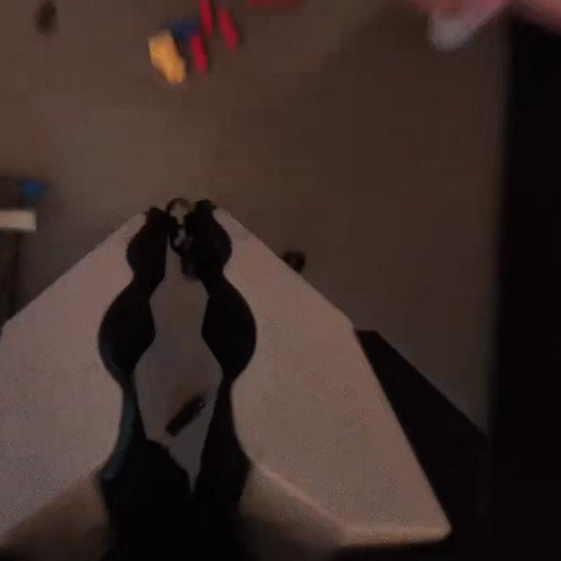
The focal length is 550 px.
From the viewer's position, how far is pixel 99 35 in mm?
211

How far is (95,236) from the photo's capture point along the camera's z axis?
191 millimetres

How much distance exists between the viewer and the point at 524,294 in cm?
20.2

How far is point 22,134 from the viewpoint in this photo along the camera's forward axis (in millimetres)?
195

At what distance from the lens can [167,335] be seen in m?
0.188

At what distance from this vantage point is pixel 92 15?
0.213 metres

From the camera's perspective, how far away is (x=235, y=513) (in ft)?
0.234
